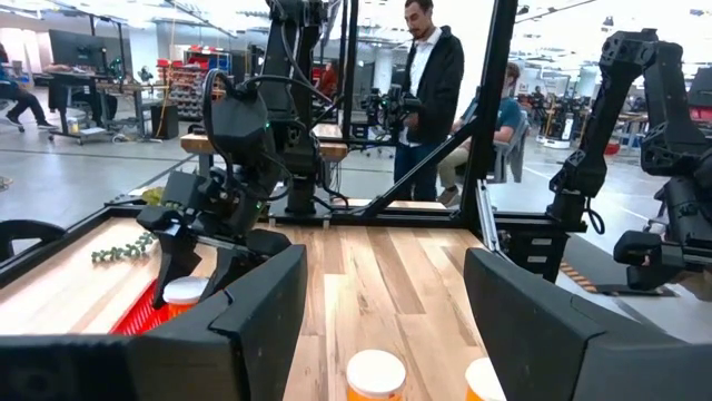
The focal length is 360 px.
distance from camera to the table at x=373, y=267 = 1.9 ft
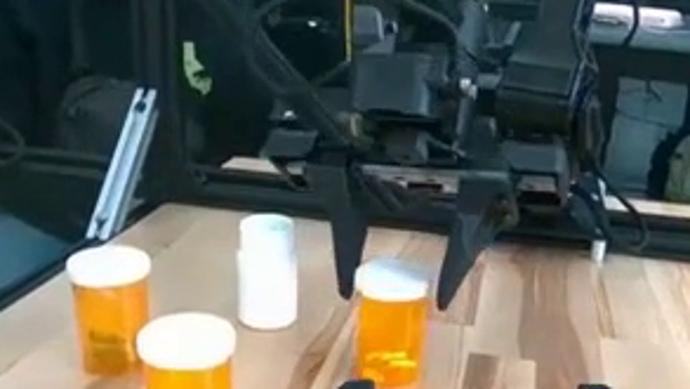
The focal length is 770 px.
distance from camera to the spot at pixel x=408, y=20 = 1.5 ft
